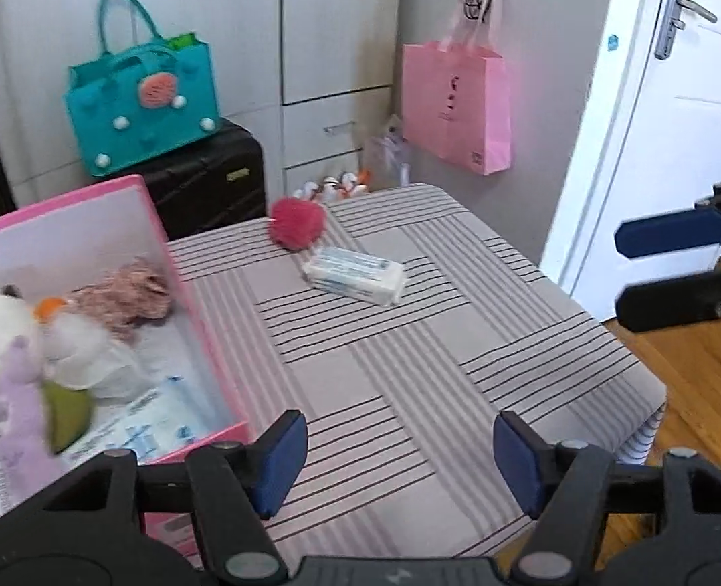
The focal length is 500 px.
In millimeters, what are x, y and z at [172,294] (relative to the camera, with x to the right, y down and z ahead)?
(-158, 0, 399)

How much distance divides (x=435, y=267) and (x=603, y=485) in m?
0.422

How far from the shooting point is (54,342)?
31.9 cm

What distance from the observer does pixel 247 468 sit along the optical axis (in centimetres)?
10.6

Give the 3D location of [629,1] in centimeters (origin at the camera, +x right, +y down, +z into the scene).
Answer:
(47.0, -53.1, 69.0)

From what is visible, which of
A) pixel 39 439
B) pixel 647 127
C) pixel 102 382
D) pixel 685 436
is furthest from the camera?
pixel 685 436

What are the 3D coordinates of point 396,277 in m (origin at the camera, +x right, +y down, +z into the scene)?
(0.032, -0.014, 0.451)

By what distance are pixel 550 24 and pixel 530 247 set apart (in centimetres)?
49.3

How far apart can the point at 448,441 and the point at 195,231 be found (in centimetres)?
82.1

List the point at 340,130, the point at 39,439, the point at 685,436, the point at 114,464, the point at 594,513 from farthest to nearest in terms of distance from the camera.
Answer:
1. the point at 340,130
2. the point at 685,436
3. the point at 39,439
4. the point at 114,464
5. the point at 594,513

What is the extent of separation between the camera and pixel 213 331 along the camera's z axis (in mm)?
418

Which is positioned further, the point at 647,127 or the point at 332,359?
the point at 647,127

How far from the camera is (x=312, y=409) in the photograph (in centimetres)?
36.3

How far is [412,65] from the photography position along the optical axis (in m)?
1.103

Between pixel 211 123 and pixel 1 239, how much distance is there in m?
0.673

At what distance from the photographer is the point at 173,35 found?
942mm

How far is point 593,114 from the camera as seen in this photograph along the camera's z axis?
83.7 centimetres

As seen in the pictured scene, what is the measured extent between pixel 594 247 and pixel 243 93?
0.928 meters

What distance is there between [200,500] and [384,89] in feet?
4.628

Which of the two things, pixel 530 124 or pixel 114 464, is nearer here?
pixel 114 464

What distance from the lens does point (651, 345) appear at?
1316 millimetres

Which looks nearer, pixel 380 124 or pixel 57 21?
pixel 57 21

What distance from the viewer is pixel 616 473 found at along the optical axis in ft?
0.294
